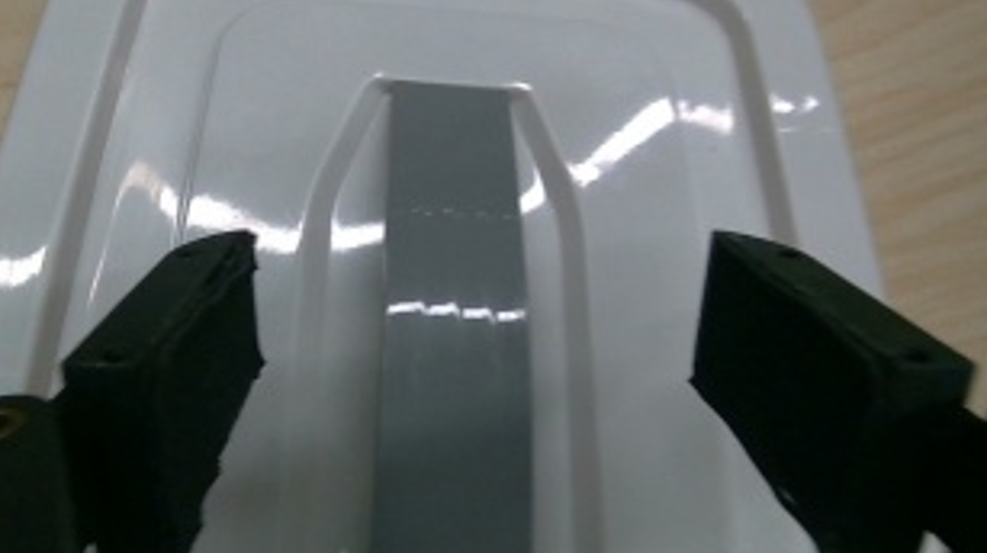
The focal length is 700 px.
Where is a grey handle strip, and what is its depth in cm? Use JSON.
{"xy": [451, 532], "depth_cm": 11.1}
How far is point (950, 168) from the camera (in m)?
0.16
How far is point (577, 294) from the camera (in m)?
0.14
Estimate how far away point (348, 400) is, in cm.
13.0
